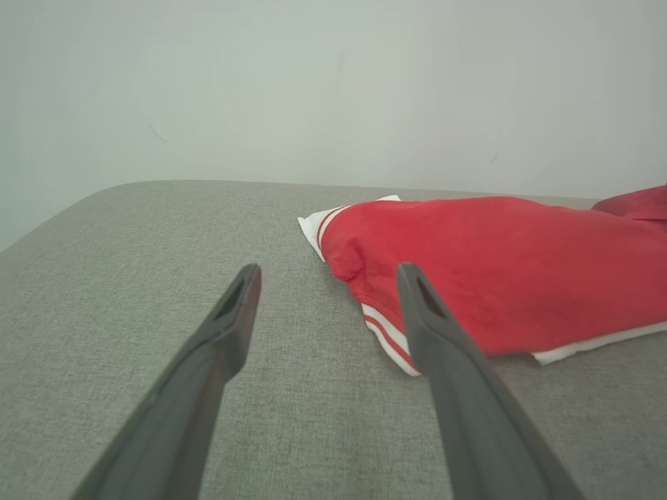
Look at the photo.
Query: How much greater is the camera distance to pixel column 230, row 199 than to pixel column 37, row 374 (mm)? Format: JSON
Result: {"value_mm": 202}
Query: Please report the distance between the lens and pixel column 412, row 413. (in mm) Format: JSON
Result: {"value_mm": 176}
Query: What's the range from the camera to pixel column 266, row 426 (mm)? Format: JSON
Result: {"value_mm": 169}
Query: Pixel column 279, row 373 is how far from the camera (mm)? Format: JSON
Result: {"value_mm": 192}
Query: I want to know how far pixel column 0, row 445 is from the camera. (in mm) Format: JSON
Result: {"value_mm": 155}
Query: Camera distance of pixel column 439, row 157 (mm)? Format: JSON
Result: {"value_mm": 595}
